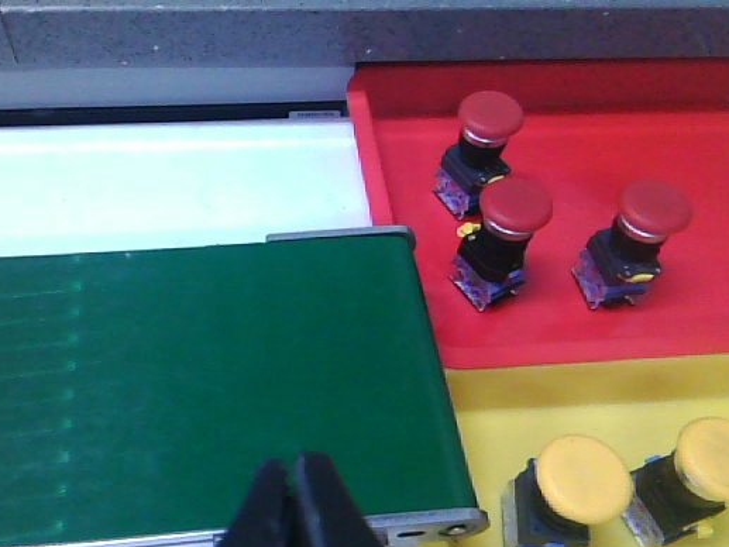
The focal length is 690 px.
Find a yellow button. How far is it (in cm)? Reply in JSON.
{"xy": [583, 478], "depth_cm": 28.4}
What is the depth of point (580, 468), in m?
0.287
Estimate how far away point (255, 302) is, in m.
0.340
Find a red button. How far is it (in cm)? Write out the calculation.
Pixel: (488, 113)
Edge pixels: (458, 115), (522, 115)
Apparent size = 522 - 458 = 64 px
Actual size ≈ 3.6 cm
Distance from the camera = focal length × actual size / apparent size = 690 × 3.6 / 64 = 38.8 cm
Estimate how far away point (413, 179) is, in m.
0.486
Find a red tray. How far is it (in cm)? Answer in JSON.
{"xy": [608, 123], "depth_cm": 52.1}
